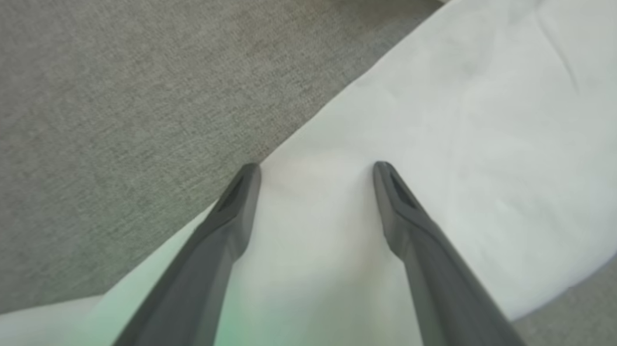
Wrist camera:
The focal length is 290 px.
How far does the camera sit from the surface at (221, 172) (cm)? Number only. 9
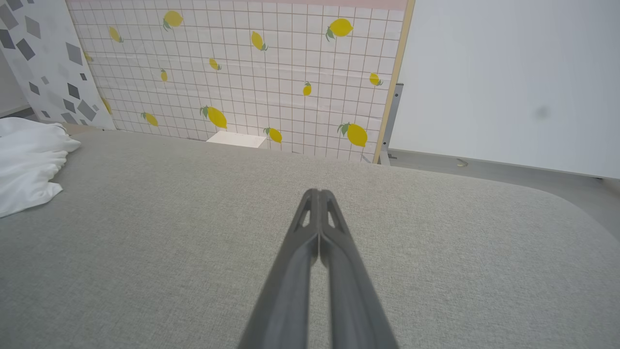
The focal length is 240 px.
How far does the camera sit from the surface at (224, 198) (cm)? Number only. 33
